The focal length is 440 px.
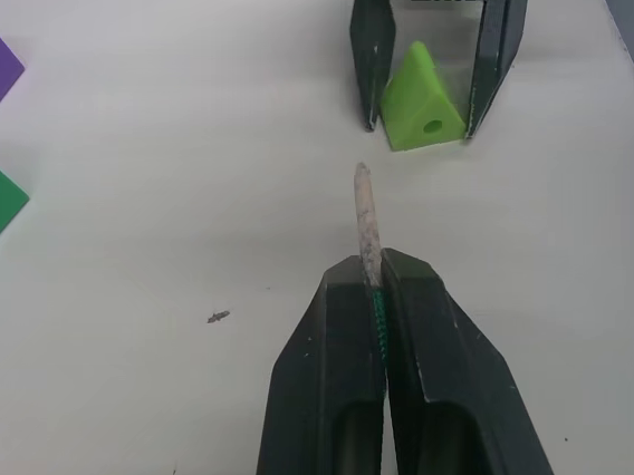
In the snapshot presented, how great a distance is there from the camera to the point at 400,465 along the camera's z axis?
7.2cm

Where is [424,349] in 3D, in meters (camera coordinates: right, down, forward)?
(0.015, 0.016, 0.063)

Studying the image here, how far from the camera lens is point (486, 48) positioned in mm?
157

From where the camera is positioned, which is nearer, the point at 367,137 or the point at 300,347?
the point at 300,347

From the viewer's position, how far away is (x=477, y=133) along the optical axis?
0.174m

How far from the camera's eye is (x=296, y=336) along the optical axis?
0.239 ft

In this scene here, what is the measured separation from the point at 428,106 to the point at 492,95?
0.081 feet

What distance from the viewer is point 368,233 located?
0.325 feet

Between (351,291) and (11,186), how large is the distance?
0.160m

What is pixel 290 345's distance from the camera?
7.1 centimetres

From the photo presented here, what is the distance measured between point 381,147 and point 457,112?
0.117 ft

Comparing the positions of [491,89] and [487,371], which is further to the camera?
[491,89]

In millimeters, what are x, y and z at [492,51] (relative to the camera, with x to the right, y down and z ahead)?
(64, -68, 156)

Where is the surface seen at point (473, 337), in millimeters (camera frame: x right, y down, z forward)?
(24, 15, 67)

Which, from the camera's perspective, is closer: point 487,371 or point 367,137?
point 487,371

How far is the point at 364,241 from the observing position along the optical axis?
9.7 cm

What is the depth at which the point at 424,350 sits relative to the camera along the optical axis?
2.47 inches

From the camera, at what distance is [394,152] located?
0.176m

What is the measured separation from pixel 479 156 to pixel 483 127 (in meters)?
0.017

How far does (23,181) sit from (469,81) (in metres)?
0.195
